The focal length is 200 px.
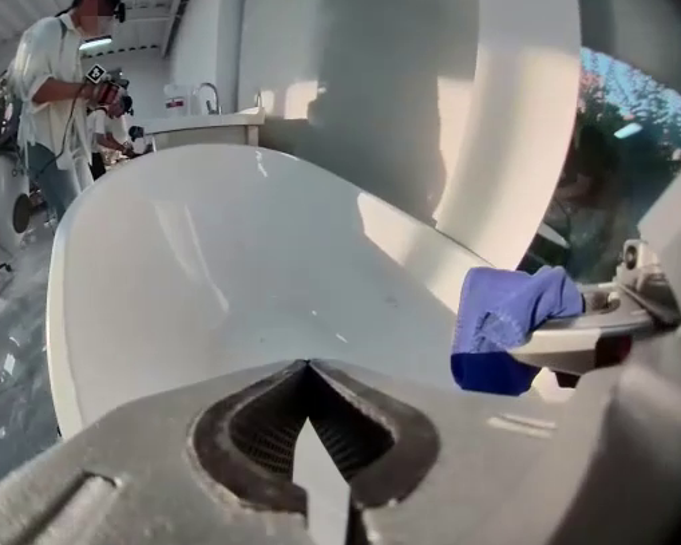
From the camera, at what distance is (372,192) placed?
72.3 centimetres

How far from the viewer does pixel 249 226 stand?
0.612 meters

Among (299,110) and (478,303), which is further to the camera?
(299,110)

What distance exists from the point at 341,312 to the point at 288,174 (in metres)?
0.484

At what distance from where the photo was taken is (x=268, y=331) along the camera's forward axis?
61.0 cm

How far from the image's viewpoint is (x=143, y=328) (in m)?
0.384

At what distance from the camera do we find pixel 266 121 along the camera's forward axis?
958 mm

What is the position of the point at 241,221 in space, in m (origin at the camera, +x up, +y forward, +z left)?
(0.169, 0.600, 0.322)

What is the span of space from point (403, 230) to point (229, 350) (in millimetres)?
595

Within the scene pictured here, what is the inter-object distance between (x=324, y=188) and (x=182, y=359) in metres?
0.660

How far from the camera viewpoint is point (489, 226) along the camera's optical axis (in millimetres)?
394

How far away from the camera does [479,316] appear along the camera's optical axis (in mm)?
127

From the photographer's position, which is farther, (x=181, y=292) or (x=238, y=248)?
(x=238, y=248)

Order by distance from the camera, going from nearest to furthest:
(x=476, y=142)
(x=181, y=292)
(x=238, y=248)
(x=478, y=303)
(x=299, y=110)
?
1. (x=478, y=303)
2. (x=476, y=142)
3. (x=181, y=292)
4. (x=238, y=248)
5. (x=299, y=110)

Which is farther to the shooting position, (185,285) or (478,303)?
(185,285)

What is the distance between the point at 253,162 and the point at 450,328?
778 mm

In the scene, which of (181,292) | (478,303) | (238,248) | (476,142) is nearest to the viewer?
(478,303)

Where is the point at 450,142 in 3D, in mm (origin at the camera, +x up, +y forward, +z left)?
(311, 422, -277)

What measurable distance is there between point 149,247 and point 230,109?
142.3 cm

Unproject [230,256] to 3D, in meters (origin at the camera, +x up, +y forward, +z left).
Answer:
(0.052, 0.593, 0.354)

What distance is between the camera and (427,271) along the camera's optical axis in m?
0.471

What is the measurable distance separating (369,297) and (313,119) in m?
0.797

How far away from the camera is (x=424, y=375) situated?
0.505m
